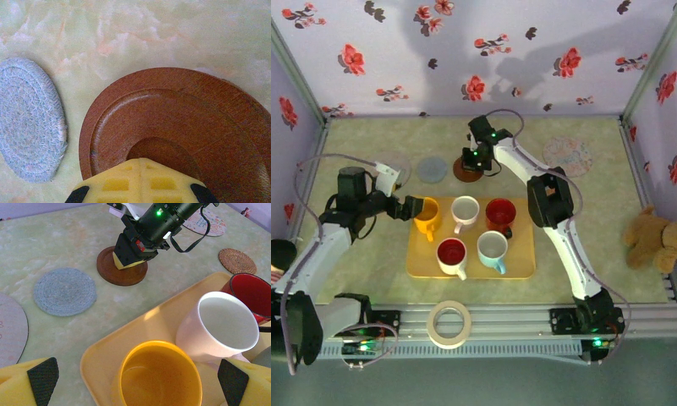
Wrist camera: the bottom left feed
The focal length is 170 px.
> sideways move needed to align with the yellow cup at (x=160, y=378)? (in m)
Right by 0.032 m.
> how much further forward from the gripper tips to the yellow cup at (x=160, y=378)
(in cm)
8.6 cm.
